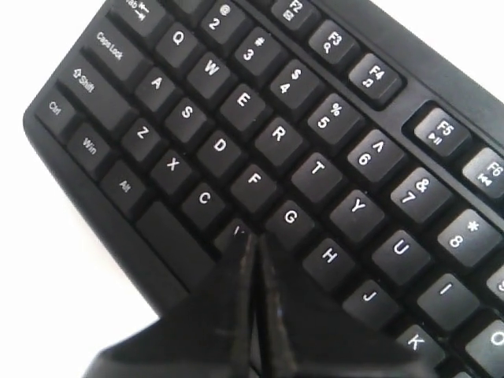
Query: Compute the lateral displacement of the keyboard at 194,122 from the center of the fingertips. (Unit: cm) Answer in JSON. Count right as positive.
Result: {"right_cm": -2.4}
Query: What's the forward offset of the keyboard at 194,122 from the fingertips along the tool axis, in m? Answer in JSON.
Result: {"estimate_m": 0.051}
